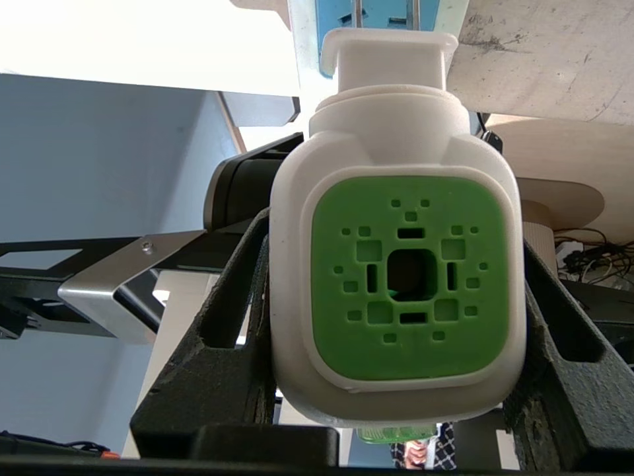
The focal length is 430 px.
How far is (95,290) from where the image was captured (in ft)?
1.27

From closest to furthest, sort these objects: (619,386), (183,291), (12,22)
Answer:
1. (619,386)
2. (12,22)
3. (183,291)

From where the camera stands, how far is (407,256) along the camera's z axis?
3.66 inches

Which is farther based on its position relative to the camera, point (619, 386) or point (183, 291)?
point (183, 291)

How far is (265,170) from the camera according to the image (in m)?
0.45

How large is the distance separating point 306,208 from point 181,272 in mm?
315

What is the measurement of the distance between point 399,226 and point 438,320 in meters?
0.02

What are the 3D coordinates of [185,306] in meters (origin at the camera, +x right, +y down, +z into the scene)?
(-0.110, 0.058, 0.368)

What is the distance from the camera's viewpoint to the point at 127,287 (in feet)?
1.27

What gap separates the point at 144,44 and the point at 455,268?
0.19m

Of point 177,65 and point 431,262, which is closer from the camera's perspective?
point 431,262

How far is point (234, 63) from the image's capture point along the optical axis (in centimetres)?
21.3

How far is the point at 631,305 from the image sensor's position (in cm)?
36.7

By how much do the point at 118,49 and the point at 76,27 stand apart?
0.02 meters

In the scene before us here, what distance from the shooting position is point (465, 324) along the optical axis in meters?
0.09

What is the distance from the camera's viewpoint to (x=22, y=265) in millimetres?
405

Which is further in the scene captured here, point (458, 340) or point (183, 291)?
point (183, 291)

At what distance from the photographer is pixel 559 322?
0.10 metres

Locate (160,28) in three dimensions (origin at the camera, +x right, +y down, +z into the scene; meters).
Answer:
(-0.071, -0.096, 0.199)

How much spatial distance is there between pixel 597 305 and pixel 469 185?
35.9 centimetres

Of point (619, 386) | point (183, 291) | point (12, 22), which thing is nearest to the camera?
point (619, 386)

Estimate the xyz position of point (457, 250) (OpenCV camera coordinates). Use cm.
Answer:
(3.1, 0.3, 9.1)

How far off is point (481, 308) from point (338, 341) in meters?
0.03
